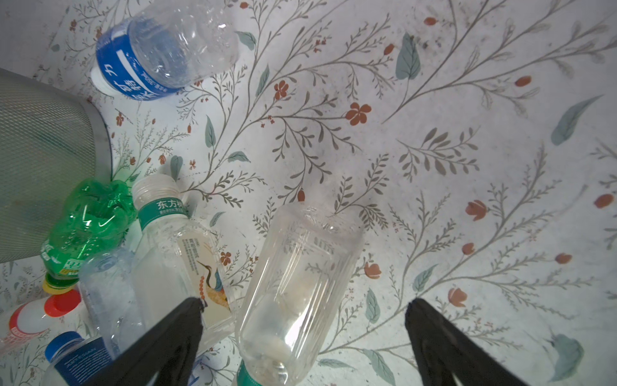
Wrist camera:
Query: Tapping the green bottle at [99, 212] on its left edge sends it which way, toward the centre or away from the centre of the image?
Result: Toward the centre
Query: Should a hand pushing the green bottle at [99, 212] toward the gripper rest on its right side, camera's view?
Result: No
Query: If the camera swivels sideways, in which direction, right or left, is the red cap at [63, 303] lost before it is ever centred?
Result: Right
